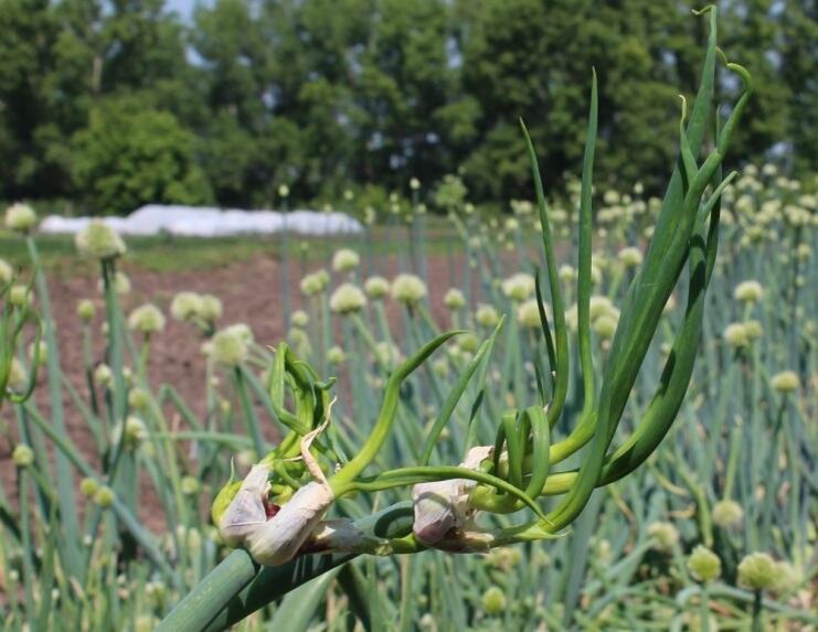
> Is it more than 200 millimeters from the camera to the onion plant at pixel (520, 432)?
Yes
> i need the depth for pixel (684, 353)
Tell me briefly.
Close to 546 millimeters.
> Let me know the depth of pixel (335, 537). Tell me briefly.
Around 548 millimeters.
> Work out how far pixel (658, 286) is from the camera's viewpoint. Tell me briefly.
It's about 541 millimeters away.
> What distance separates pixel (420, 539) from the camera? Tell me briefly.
Its depth is about 544 millimeters.
